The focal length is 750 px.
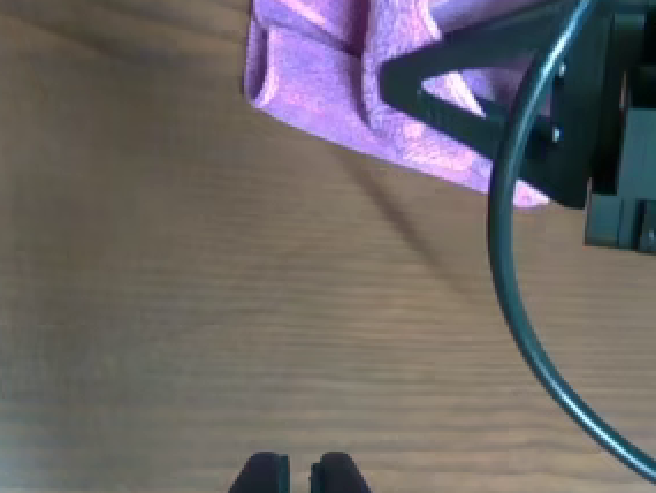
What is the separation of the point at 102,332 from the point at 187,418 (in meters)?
0.044

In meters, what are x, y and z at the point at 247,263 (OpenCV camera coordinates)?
(-0.032, 0.007, 0.293)

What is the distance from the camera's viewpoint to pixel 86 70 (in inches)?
10.95

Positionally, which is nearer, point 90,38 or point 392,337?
point 90,38

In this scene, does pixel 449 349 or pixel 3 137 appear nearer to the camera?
pixel 3 137

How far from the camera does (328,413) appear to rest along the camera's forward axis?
29.7cm

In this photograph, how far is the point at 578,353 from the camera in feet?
1.165

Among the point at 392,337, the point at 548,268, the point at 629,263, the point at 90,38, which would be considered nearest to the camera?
the point at 90,38

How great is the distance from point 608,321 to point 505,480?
96mm

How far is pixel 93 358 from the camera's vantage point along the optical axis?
262 mm

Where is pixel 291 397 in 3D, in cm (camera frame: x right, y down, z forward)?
(-1.5, 5.8, 29.1)

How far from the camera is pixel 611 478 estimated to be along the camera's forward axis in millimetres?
351

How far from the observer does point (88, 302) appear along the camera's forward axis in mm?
265

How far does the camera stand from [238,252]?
0.958 ft

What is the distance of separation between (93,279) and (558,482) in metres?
0.220

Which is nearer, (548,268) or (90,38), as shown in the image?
(90,38)

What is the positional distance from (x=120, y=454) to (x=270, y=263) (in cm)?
9.0

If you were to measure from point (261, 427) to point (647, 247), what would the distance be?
15.2 centimetres

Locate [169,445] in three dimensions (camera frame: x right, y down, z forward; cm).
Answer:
(-5.7, 7.2, 26.9)

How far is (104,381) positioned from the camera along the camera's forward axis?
0.862 feet

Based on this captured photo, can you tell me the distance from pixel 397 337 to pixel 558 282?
0.093 meters

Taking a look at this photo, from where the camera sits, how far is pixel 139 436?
26.4cm

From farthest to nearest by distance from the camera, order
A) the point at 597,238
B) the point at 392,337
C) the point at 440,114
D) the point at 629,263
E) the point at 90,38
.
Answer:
the point at 629,263, the point at 392,337, the point at 90,38, the point at 440,114, the point at 597,238
